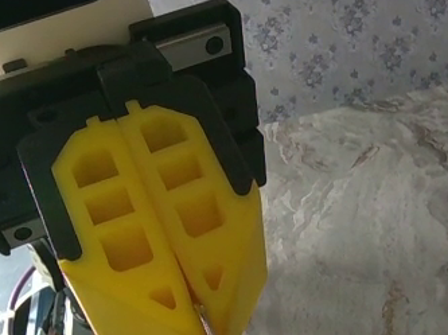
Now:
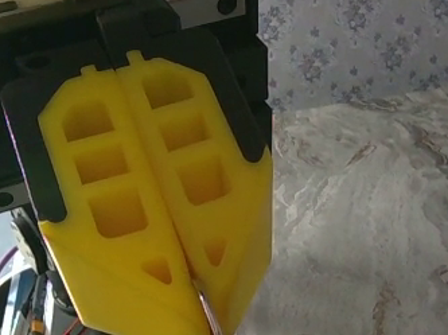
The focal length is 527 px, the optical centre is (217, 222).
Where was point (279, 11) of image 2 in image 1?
[276, 21]
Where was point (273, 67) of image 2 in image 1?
[274, 77]
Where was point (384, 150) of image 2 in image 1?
[387, 150]
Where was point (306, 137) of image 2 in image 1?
[309, 143]
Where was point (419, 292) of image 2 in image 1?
[426, 289]
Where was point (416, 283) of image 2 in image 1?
[423, 280]
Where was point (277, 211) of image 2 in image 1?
[285, 217]
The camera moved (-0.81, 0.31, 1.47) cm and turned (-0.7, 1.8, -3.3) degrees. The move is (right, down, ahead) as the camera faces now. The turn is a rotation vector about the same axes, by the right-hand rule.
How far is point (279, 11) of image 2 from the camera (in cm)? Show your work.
In image 1: (276, 21)
Lens distortion: small
Without the rotation = (276, 21) rotated by (0.7, -1.8, 3.3) degrees = (271, 18)
Parallax in x = 271 − 279 = -8 px, too small to triangulate
Estimated depth ≈ 65.9 cm
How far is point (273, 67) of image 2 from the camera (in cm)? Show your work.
In image 1: (274, 77)
Lens distortion: small
Without the rotation = (274, 77) rotated by (0.7, -1.8, 3.3) degrees = (266, 74)
Parallax in x = 266 − 273 = -7 px, too small to triangulate
Estimated depth ≈ 70.9 cm
